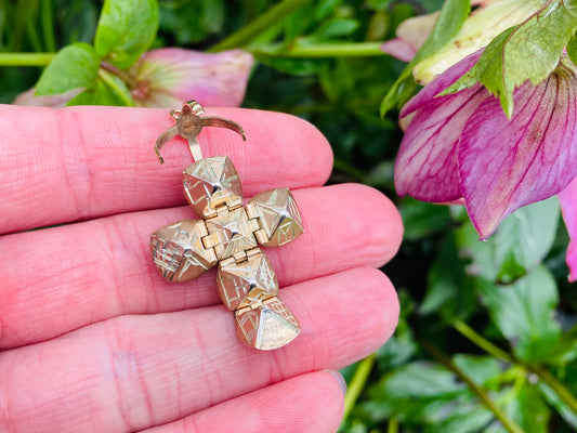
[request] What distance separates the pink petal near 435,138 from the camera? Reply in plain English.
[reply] It's roughly 7.0 inches from the lens.
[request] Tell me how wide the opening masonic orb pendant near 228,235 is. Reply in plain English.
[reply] About 1.3 inches across.
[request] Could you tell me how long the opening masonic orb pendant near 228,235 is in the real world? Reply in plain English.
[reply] I'd guess 2.2 inches.
